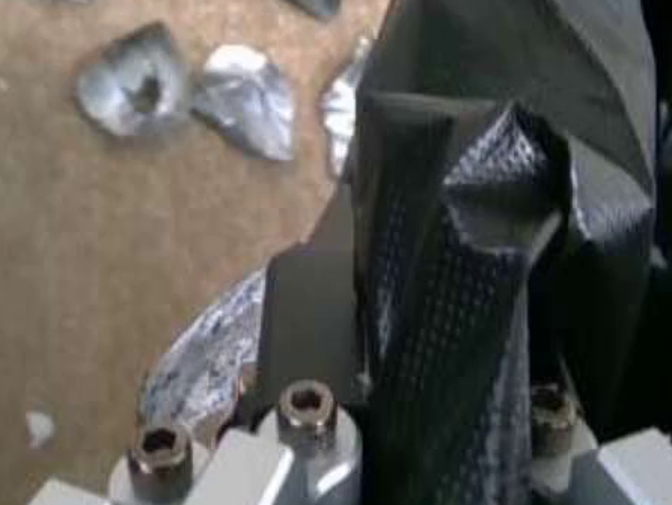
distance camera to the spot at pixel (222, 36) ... 16 in
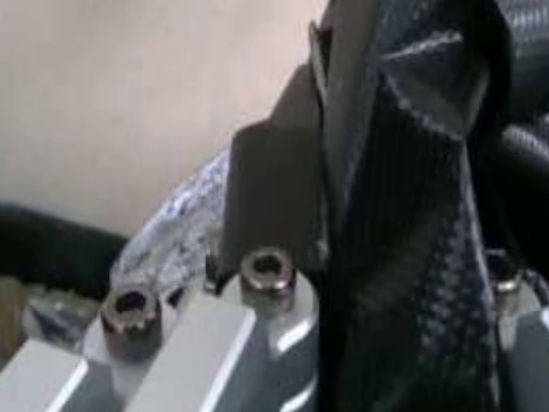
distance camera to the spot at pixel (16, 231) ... 18 in
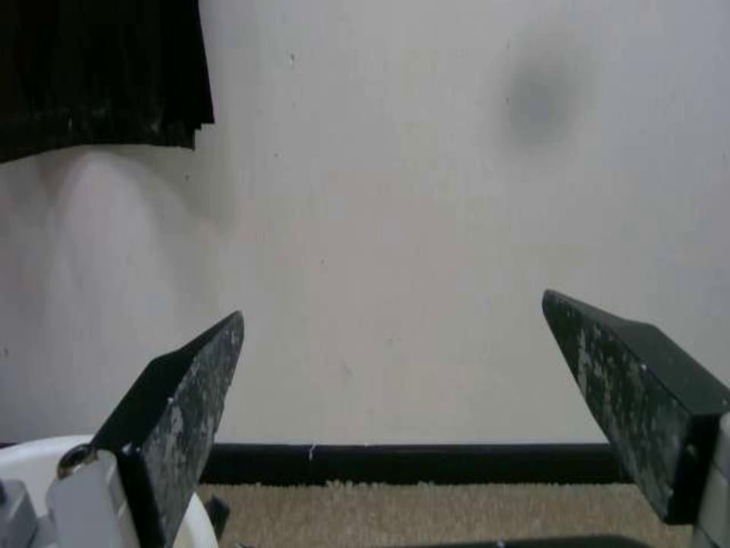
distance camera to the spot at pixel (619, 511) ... 20 in
